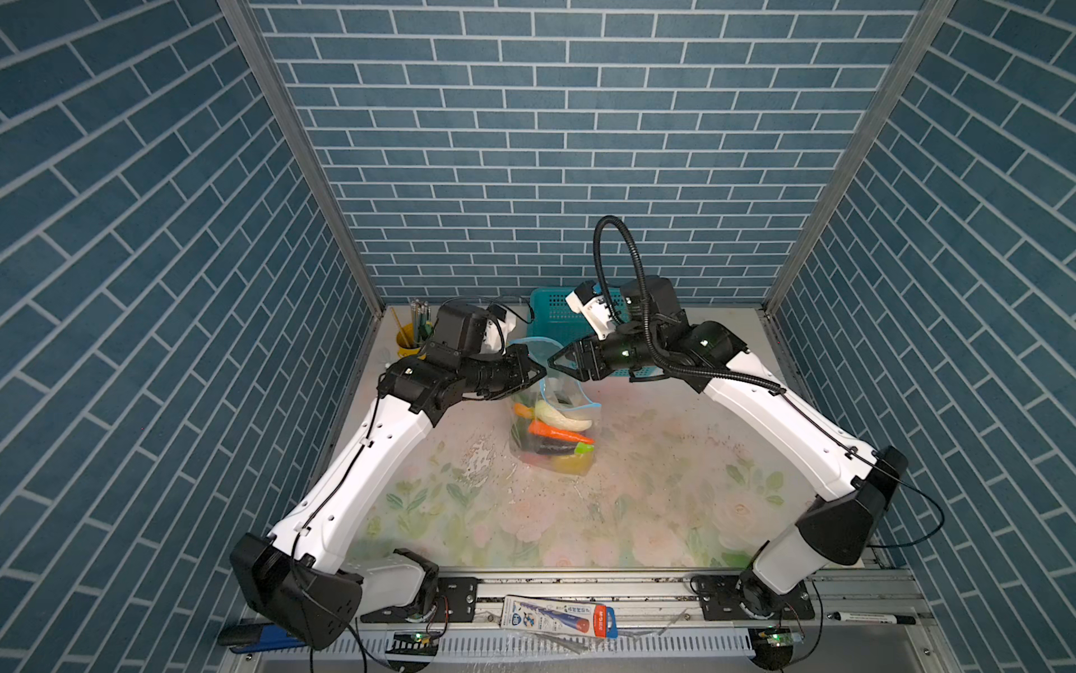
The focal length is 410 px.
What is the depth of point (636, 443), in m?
0.962
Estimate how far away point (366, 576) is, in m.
0.505
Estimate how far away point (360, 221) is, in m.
1.045
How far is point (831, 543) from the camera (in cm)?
46.4
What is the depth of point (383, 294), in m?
1.240
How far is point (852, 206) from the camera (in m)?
0.938
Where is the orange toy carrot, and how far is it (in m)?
(545, 430), 0.872 m
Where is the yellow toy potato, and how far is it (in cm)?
(579, 464), 88.5 cm
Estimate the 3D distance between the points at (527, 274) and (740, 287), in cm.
63.6
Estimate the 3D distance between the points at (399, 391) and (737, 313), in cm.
105.4
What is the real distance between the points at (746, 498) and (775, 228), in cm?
67.5
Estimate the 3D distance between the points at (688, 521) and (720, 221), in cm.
72.4
